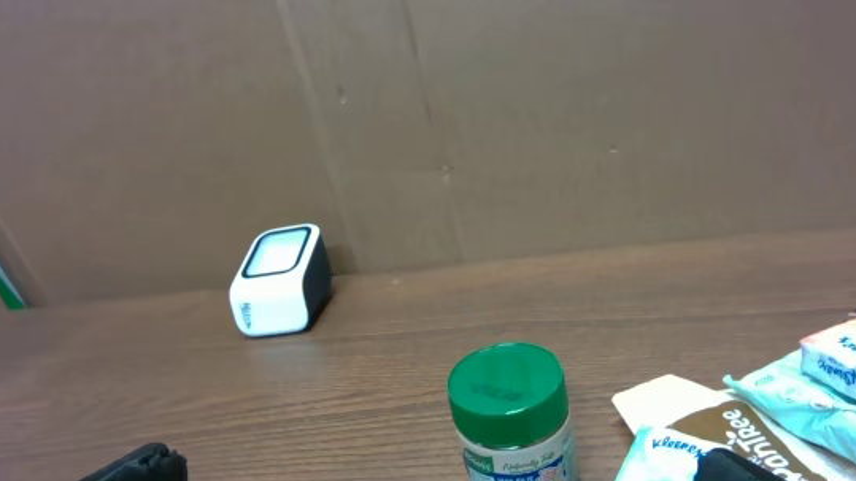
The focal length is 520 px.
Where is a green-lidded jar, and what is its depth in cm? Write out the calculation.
Pixel: (505, 383)
Edges: (460, 442), (569, 421)
Span in pixels = √((569 − 460)² + (442 − 421)²) = 111 px
Real span ≈ 6.0 cm
Distance = focal length × real span / span in pixels = 520 × 6.0 / 111 = 28.1 cm
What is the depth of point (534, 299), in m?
0.536
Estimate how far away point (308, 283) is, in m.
0.576
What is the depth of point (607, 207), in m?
0.592
